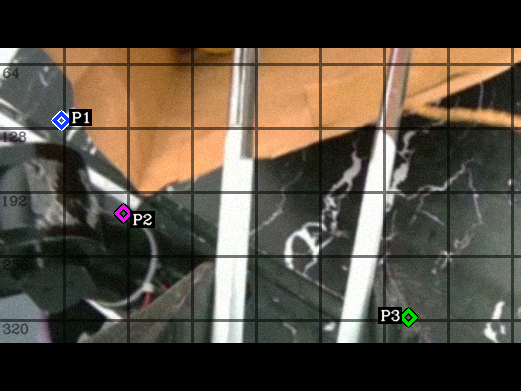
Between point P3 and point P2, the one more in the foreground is point P3.
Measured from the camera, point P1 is 538 mm away.
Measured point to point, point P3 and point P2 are 395 mm apart.
